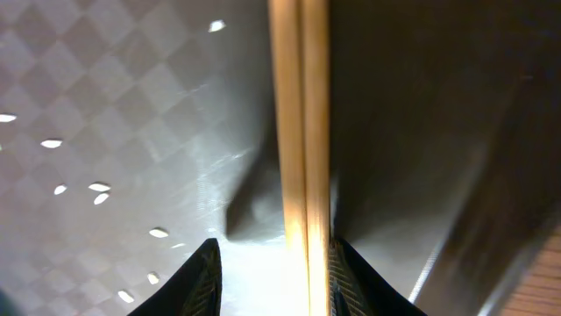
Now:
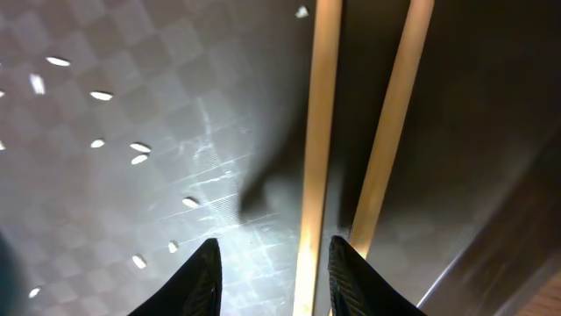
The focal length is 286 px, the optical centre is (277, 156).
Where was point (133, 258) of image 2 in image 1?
[119, 293]
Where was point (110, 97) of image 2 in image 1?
[60, 143]
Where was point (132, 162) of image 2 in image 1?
[95, 202]
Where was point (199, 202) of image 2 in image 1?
[168, 231]
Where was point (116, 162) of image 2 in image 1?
[80, 204]
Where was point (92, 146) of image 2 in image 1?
[55, 192]
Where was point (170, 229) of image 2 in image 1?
[147, 261]
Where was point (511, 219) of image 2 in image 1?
[486, 203]
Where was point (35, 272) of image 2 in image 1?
out of view
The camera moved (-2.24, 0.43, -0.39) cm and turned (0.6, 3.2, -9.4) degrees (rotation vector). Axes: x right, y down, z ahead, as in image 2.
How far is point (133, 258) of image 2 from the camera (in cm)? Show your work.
Same point in image 1: (119, 293)
Lens distortion: small
Corrected for the turn = (119, 293) rotated by (-0.6, -3.2, 9.4) degrees = (75, 271)
Parallax in x = 75 - 133 = -58 px
Pixels from centre = 75 - 277 = -202 px
Depth = (focal length * move right - pixels from centre * move ahead) / parallax = (286 * (-2.24) - (-202) * (-0.39)) / (-58) = (-640.64 - 78.78) / (-58) = -719.42 / (-58) = 12.4 cm
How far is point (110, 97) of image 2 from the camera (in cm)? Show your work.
Same point in image 1: (60, 143)
Lens distortion: small
Corrected for the turn = (60, 143) rotated by (-0.6, -3.2, 9.4) degrees = (39, 107)
Parallax in x = 39 - 110 = -71 px
Pixels from centre = 39 - 277 = -238 px
Depth = (focal length * move right - pixels from centre * move ahead) / parallax = (286 * (-2.24) - (-238) * (-0.39)) / (-71) = (-640.64 - 92.82) / (-71) = -733.46 / (-71) = 10.3 cm
